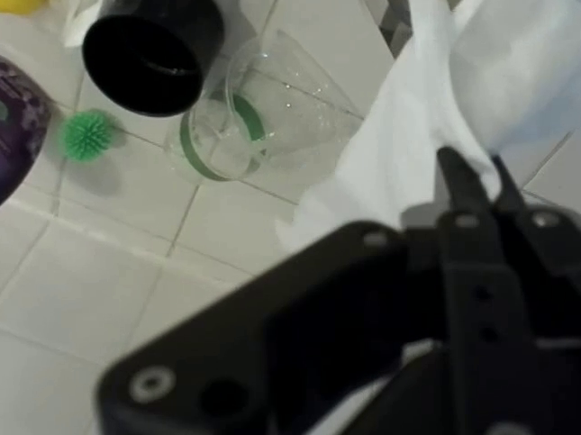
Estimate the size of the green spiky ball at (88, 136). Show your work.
Actual size ≈ 3.8 cm
Edges: (88, 111), (88, 160)
Size in the image = 160 − 111 = 49 px
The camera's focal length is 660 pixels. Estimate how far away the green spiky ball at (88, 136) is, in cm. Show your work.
Distance from the camera = focal length × actual size / size in the image = 660 × 3.8 / 49 = 51.2 cm
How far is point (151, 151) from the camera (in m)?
0.54
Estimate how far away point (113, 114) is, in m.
0.52
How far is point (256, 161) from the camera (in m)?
0.49
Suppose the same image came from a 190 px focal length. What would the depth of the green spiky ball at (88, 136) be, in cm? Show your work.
Distance from the camera = focal length × actual size / size in the image = 190 × 3.8 / 49 = 14.7 cm
